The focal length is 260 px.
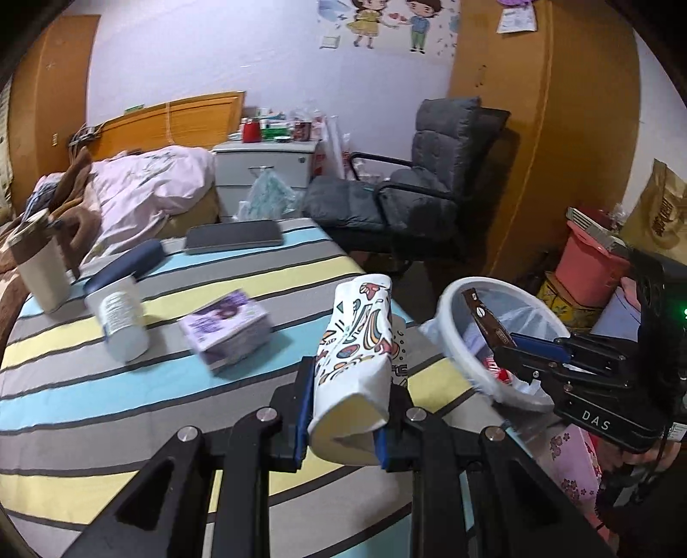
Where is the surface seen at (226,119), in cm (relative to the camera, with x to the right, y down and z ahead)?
(-56.2, -87.6, 101.4)

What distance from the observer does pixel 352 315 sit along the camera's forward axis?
10.4 cm

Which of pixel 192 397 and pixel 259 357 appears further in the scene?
pixel 259 357

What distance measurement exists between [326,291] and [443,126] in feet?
1.963

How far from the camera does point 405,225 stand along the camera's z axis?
684mm

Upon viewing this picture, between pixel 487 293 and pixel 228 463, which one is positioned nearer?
pixel 228 463

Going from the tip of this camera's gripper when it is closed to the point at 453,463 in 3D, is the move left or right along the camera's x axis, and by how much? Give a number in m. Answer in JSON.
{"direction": "right", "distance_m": 0.030}

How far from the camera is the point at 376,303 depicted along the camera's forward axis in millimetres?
104

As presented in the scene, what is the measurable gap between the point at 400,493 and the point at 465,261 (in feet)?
2.431

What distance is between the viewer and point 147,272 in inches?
11.92

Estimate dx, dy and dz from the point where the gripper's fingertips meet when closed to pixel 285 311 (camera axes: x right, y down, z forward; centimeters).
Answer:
(-5.8, -1.8, 15.1)

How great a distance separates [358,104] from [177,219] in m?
1.006

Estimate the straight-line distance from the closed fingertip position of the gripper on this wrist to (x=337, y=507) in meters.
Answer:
0.109

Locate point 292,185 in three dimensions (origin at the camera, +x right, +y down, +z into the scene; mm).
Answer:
(-176, -406, 905)

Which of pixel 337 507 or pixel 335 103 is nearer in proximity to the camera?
pixel 337 507

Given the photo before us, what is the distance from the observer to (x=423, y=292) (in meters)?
1.178

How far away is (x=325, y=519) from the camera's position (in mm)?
129

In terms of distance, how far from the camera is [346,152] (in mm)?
1111

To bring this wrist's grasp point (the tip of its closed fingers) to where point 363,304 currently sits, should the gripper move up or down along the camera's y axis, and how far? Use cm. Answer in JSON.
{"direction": "up", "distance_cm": 3.1}

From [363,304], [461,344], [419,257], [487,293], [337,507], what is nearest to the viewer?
[363,304]

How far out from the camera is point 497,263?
2.364ft

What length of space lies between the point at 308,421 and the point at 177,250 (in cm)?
37.8

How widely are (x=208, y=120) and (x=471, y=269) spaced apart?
1.389 meters

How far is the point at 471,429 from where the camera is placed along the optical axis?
19.0 cm

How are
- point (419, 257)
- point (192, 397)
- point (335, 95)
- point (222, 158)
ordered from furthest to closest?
point (335, 95) → point (222, 158) → point (419, 257) → point (192, 397)

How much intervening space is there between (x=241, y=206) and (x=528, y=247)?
1.020 m

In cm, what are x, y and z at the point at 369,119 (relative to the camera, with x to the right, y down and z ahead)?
(14.9, -89.0, 111.5)
